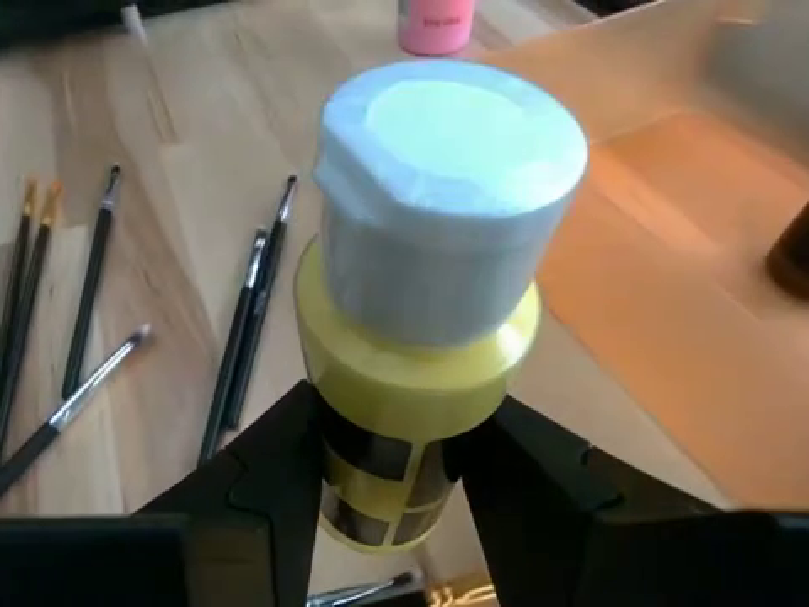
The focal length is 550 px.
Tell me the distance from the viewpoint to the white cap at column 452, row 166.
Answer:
50 mm
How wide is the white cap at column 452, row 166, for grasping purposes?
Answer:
24 mm
